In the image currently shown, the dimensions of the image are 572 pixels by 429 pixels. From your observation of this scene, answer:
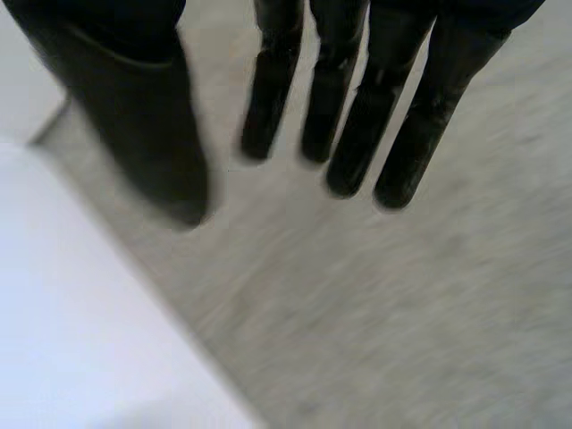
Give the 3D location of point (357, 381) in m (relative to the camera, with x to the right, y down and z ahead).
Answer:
(0.107, 0.243, 0.501)

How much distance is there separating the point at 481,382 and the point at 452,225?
209mm

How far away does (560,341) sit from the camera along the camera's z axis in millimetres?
437

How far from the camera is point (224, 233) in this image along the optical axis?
1.981 ft

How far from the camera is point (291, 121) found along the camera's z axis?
1.972 ft

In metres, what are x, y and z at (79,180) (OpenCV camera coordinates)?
(-0.420, -0.065, 0.724)

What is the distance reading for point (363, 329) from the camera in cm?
51.1

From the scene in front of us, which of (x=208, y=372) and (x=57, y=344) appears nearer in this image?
(x=57, y=344)

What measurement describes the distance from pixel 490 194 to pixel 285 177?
0.998 feet

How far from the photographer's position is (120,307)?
51.9 centimetres

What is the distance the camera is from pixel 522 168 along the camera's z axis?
0.485 metres

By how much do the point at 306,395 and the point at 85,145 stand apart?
646 millimetres

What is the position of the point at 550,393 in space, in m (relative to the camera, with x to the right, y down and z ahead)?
(0.331, 0.226, 0.432)

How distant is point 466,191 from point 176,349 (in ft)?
1.600

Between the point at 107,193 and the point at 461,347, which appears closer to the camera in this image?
the point at 461,347

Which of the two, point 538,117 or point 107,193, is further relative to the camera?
point 107,193

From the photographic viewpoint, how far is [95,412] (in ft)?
1.171

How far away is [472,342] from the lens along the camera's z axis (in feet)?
1.530

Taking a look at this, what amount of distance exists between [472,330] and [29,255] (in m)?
0.612

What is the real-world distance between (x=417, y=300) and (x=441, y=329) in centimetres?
4.7

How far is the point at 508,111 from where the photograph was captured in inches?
19.81
